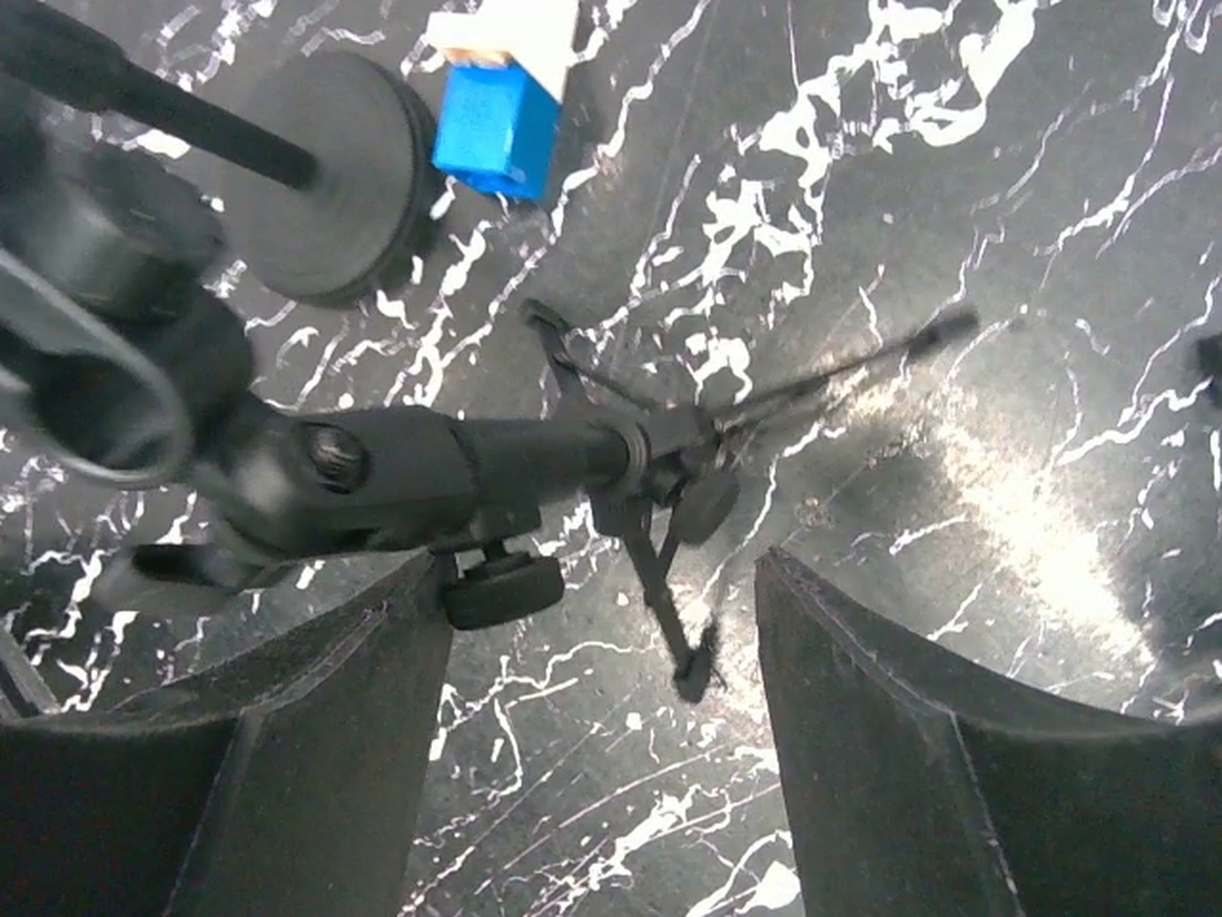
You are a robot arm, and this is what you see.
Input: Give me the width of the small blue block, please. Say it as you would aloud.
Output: Forty-five millimetres
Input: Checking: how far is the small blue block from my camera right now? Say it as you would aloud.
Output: Two hundred seventy-three millimetres
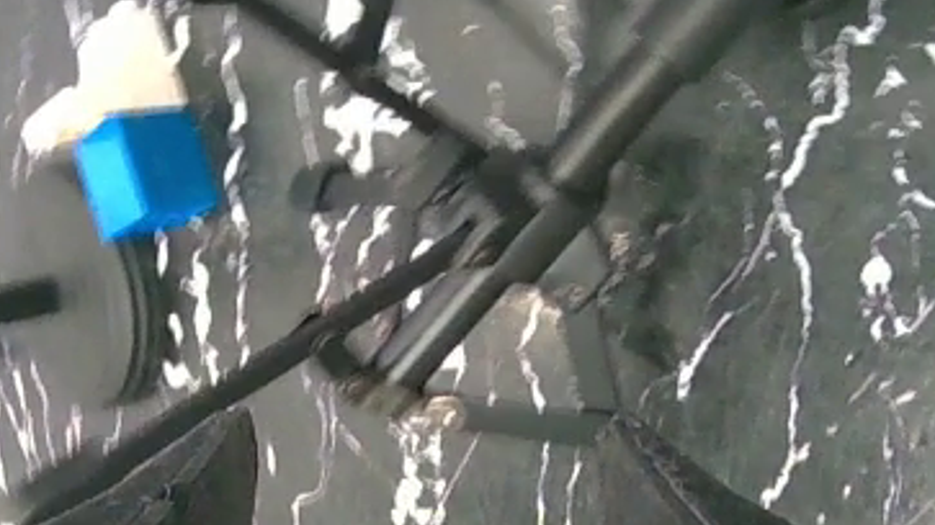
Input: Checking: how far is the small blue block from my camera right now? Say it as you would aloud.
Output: Three hundred fifty-seven millimetres
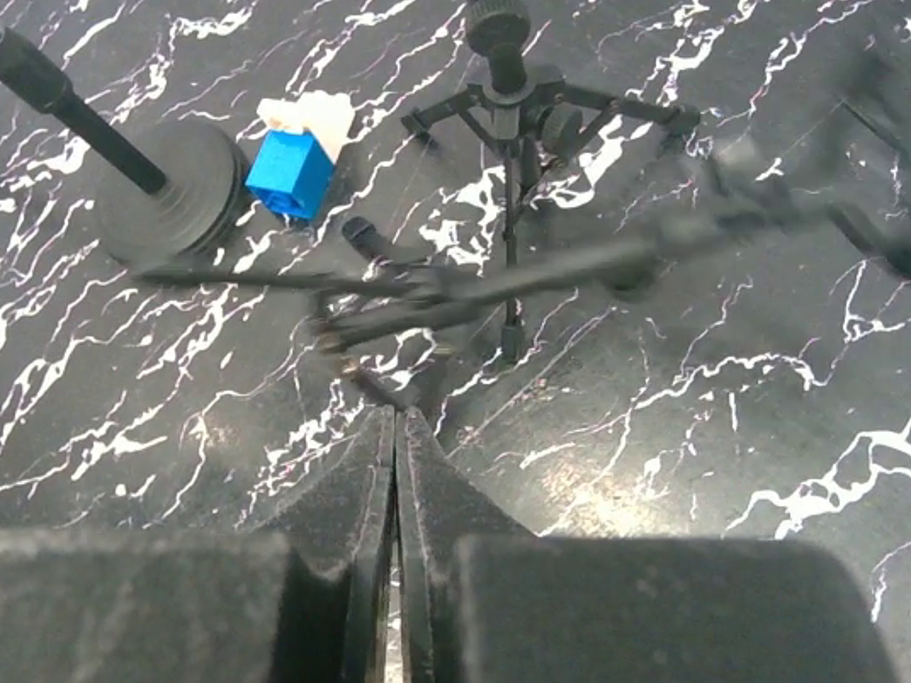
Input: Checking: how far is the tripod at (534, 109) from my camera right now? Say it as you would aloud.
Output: Two hundred eighty-two millimetres
